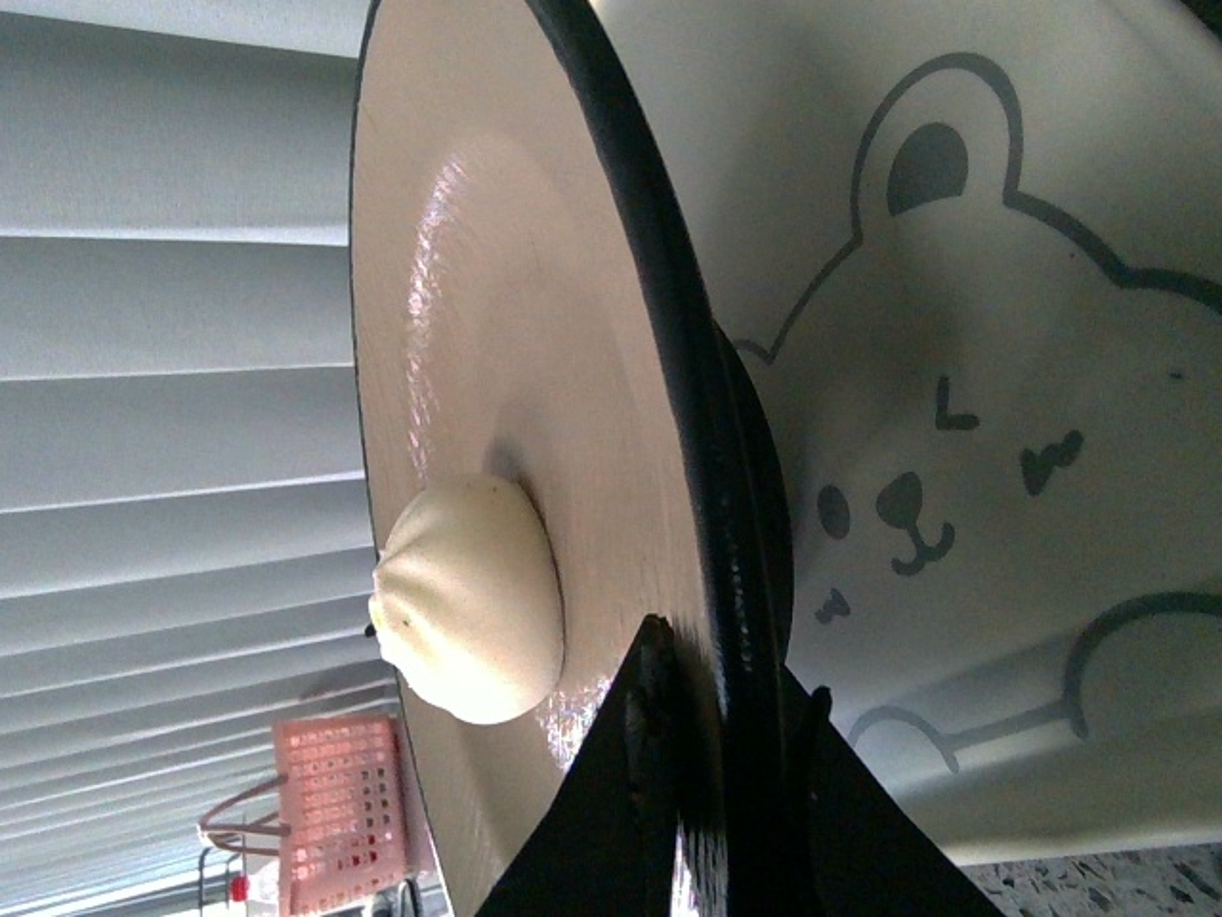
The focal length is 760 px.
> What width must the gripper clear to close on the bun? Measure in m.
0.042
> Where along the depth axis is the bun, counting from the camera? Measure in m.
0.156
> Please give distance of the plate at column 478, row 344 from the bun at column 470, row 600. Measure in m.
0.065
